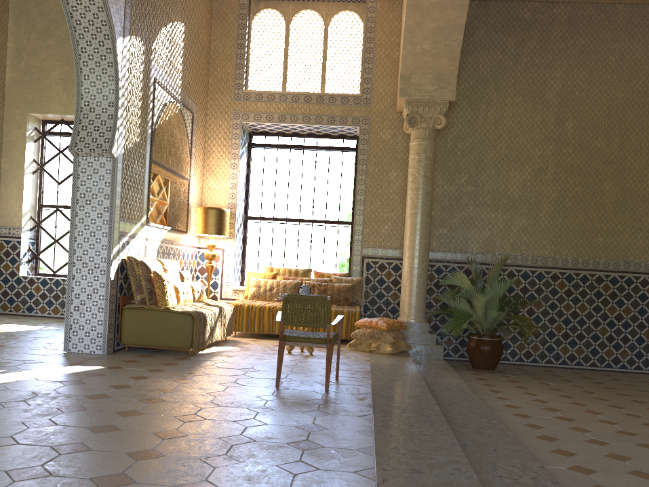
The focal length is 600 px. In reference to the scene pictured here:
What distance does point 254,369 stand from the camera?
8883 mm

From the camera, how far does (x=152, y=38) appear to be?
1092 centimetres

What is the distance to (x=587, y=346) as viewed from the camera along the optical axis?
13.7 m

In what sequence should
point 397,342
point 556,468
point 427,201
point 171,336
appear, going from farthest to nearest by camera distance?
point 427,201 → point 397,342 → point 171,336 → point 556,468

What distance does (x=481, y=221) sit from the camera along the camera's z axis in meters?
14.0

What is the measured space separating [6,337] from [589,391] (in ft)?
34.8

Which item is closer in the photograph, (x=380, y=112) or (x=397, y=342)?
(x=397, y=342)

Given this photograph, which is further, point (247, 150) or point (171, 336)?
point (247, 150)

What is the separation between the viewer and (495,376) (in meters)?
11.9

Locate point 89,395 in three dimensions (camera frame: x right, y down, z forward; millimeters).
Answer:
(-2582, 1674, 6491)

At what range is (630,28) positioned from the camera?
14.0 meters

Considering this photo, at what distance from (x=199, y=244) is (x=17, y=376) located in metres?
7.33

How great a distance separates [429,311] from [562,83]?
6.07 meters

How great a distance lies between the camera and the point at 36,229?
15.4m

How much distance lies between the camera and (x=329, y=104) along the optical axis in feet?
47.2

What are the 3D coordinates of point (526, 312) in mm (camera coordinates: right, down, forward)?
(4657, 1590, 13805)

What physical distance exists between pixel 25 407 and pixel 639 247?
12914 millimetres

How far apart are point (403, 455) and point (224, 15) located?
12.5 metres

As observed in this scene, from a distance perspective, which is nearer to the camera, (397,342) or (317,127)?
(397,342)

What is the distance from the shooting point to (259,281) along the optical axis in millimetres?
13548

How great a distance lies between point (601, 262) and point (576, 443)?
7.65 m

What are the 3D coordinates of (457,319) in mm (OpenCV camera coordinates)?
(2619, 1492, 11785)

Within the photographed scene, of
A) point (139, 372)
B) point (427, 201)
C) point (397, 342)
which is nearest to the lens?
point (139, 372)
